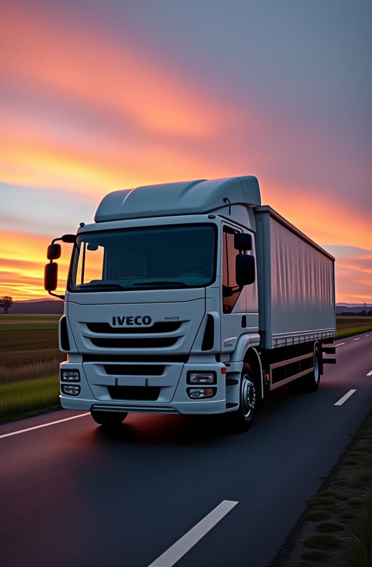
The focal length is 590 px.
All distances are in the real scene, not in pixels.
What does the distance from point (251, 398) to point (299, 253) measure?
432cm

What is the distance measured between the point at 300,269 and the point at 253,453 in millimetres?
5664

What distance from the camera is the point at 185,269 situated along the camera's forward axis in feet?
25.3

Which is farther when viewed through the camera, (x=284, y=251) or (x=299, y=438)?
(x=284, y=251)

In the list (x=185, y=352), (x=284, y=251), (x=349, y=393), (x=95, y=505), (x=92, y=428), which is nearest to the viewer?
(x=95, y=505)

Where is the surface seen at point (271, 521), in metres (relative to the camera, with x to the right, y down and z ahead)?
(0.68, 1.90, 4.74)

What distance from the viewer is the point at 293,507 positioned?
5.09 meters

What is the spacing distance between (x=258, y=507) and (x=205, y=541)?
0.93 m

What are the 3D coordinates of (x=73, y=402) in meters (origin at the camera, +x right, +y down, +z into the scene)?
(-1.50, 1.59, 7.90)

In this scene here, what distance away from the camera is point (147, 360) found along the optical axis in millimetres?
7512

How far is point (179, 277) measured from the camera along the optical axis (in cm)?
764

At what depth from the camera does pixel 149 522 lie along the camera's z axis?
4.68 m

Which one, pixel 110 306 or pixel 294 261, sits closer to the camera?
pixel 110 306

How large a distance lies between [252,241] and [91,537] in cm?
566

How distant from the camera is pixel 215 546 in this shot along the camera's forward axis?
4203 mm

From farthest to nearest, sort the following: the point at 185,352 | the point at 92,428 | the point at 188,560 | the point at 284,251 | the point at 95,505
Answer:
the point at 284,251
the point at 92,428
the point at 185,352
the point at 95,505
the point at 188,560

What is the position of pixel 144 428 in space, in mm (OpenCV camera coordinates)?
(-611, 2152, 8781)

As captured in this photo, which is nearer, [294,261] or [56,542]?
[56,542]

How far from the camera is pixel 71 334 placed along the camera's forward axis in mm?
7973

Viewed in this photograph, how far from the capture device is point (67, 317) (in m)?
8.03

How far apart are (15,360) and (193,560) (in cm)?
2626

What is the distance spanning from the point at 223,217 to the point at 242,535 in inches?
177

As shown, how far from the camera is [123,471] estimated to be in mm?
6293
